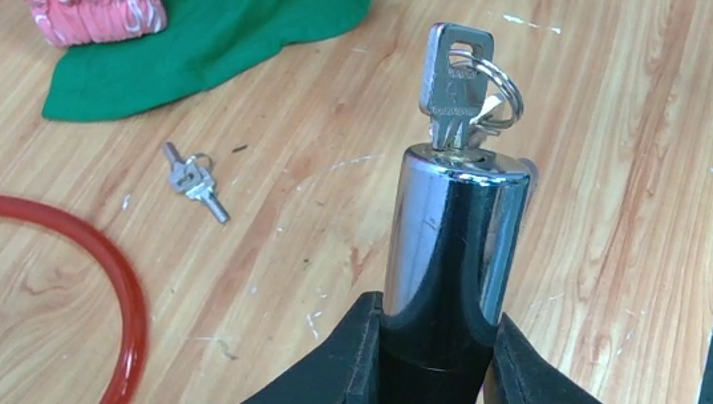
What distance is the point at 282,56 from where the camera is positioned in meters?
0.418

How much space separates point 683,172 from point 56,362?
0.383 meters

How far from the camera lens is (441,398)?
10.9 cm

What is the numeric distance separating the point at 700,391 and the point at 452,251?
0.260 m

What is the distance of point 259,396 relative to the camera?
0.088 metres

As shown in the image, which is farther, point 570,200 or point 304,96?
point 304,96

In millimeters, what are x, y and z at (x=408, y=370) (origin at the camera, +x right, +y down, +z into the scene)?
(10, 33, 109)

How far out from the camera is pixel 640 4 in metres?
0.407

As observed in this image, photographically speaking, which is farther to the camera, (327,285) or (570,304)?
(327,285)

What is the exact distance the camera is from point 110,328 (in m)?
0.337

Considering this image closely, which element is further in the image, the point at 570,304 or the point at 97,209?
the point at 97,209

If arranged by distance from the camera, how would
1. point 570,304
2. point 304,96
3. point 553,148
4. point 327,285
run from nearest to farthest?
point 570,304
point 327,285
point 553,148
point 304,96

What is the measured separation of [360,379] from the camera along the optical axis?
0.309 feet

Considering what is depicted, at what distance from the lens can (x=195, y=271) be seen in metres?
0.348

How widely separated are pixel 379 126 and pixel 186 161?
0.122 metres

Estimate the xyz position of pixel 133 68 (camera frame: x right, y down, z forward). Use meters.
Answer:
(-0.147, -0.089, 0.421)

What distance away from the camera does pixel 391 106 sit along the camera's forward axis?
1.270 feet

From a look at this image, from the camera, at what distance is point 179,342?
32.8cm

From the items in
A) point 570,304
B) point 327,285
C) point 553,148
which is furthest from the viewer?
point 553,148

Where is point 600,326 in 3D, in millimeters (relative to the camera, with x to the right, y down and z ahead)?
(136, 69, 299)

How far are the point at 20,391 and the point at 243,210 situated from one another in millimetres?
150

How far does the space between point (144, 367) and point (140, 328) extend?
0.021m
